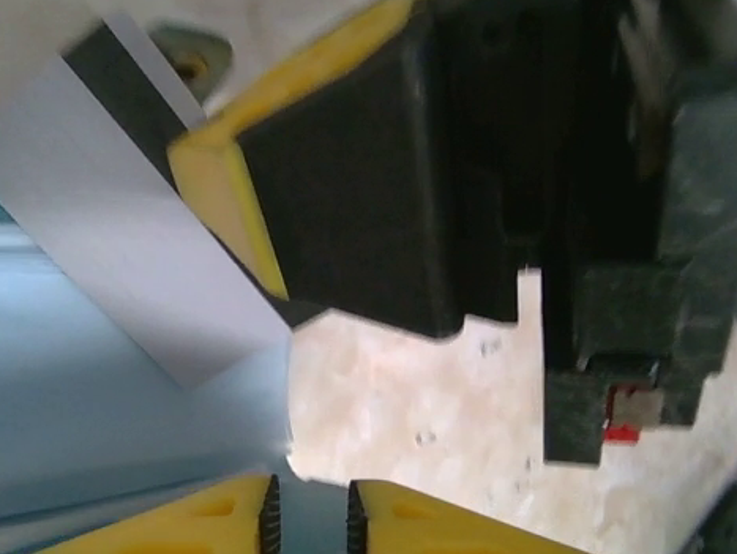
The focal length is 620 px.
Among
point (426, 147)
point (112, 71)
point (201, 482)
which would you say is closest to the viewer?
point (426, 147)

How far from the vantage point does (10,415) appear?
0.475 feet

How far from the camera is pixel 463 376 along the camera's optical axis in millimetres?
269

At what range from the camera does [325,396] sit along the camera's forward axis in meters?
0.22

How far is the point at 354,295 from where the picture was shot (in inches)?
4.77

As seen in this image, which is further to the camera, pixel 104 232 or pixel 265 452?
pixel 265 452

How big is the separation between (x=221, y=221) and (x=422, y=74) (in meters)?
0.06

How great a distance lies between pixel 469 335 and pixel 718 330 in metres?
0.19

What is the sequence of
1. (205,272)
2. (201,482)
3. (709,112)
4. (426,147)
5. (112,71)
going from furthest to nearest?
(201,482), (205,272), (112,71), (426,147), (709,112)

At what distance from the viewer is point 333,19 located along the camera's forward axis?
0.21 m

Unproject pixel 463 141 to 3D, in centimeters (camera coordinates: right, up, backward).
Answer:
(1.6, 2.3, -10.6)

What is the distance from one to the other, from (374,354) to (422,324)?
11.3 cm

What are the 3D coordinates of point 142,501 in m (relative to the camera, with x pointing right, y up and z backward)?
(-0.062, -0.061, -0.164)

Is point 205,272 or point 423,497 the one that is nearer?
point 423,497

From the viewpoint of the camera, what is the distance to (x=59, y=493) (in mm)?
153

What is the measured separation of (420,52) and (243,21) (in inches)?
4.54

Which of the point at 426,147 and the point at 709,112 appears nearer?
the point at 709,112

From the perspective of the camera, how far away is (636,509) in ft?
1.28

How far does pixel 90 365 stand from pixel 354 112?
0.10m

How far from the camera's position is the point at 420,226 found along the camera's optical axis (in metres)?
0.11

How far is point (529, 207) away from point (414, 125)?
28 mm

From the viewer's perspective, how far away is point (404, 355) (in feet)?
0.80

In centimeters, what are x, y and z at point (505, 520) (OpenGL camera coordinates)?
(6.4, -11.4, -29.7)
